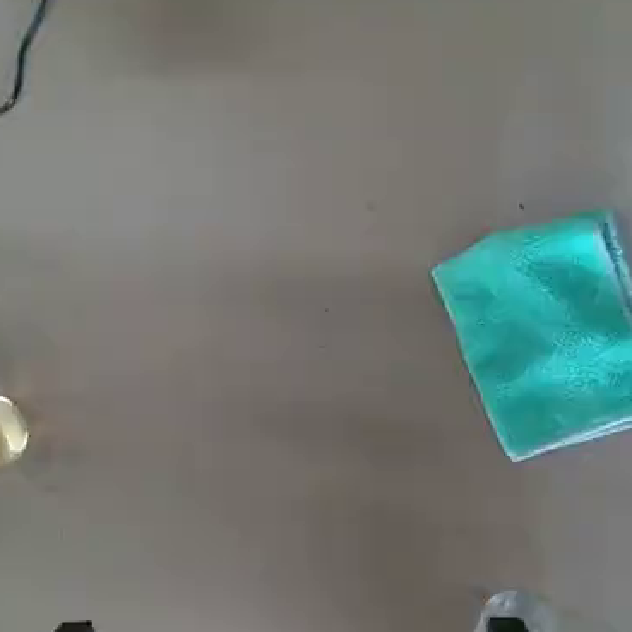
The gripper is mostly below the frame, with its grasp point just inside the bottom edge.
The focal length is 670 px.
how far should the hand go to the side and up or down to be in front of the green cloth at [550, 326]
(in centimeters) A rough figure will do. Say it as you would aloud.
right fifteen centimetres / up six centimetres
Along the gripper's pointing direction, how far is the fingertip plane from the green cloth at [550, 326] in centimeters? A rough figure will do. Say it as you would aloud.
twenty-eight centimetres
